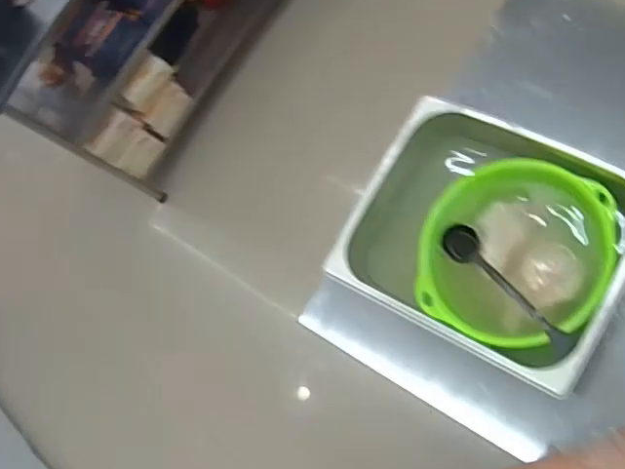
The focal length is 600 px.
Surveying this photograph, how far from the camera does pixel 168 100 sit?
219.5 cm

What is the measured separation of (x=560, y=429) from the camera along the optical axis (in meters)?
0.671

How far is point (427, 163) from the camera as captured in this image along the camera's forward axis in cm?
77.4

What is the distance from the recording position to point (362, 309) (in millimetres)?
854

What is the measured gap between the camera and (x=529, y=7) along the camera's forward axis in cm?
93.0

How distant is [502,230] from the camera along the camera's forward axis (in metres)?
0.707
